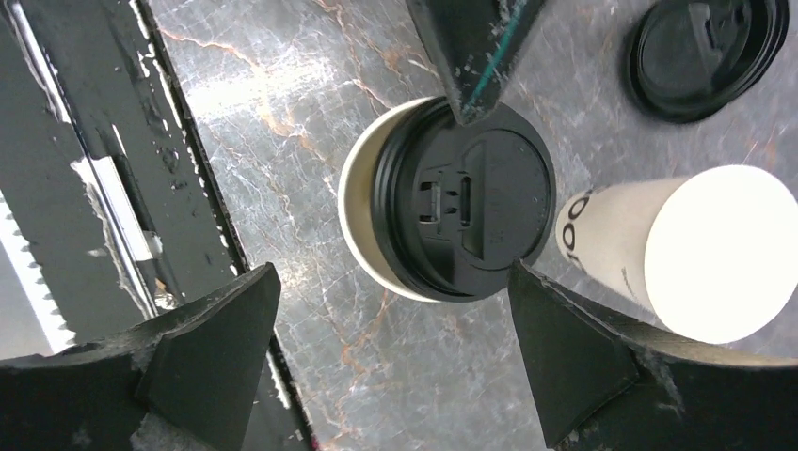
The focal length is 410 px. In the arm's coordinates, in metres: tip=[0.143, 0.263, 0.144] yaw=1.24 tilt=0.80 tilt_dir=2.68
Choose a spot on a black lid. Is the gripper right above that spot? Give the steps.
Black lid: at (464, 178)
Spot straight below the gripper: (386, 262)
Offset right in the picture ~ 0.031 m
Offset up in the picture ~ 0.035 m
Picture right, in the arm's axes = (cos(yaw), sin(yaw)) = (cos(1.24), sin(1.24)) = (0.325, 0.946)
Picture up, in the arm's axes = (-sin(yaw), cos(yaw)) = (-0.946, 0.325)
Move = offset right * picture right + offset up * picture up = 0.031 * (0.325, 0.946) + 0.035 * (-0.946, 0.325) = (-0.023, 0.041) m
Target = tip + move = (0.143, 0.263) + (-0.023, 0.041) = (0.120, 0.304) m
Length of the move = sqrt((-0.023)**2 + 0.041**2) = 0.047 m
Lined up (within 0.02 m)? 0.047 >= 0.02, so no
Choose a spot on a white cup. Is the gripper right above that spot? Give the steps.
White cup: at (685, 241)
Spot straight below the gripper: (386, 262)
Offset right in the picture ~ 0.145 m
Offset up in the picture ~ 0.005 m
Picture right, in the arm's axes = (cos(yaw), sin(yaw)) = (cos(1.24), sin(1.24)) = (0.325, 0.946)
Picture up, in the arm's axes = (-sin(yaw), cos(yaw)) = (-0.946, 0.325)
Move = offset right * picture right + offset up * picture up = 0.145 * (0.325, 0.946) + 0.005 * (-0.946, 0.325) = (0.042, 0.139) m
Target = tip + move = (0.143, 0.263) + (0.042, 0.139) = (0.185, 0.402) m
Length of the move = sqrt(0.042**2 + 0.139**2) = 0.145 m
Lined up (within 0.02 m)? 0.145 >= 0.02, so no
